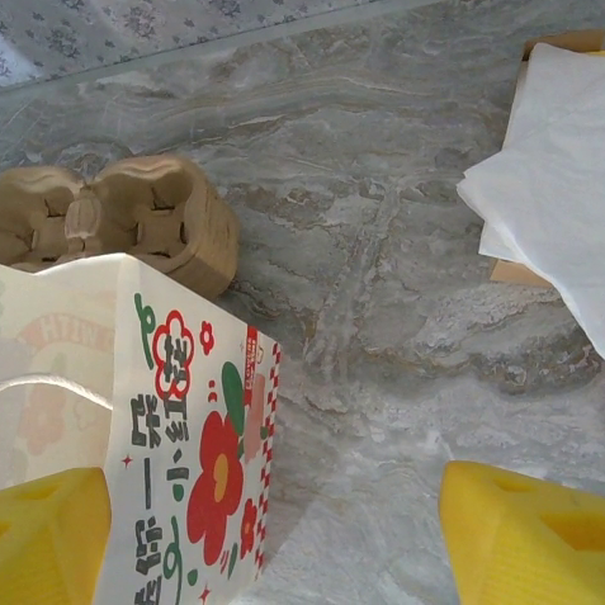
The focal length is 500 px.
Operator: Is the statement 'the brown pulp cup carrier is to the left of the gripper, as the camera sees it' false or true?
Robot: True.
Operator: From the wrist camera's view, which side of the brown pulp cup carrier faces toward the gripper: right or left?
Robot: Right.
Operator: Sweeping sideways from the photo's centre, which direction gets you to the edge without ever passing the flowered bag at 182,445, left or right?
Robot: Right.
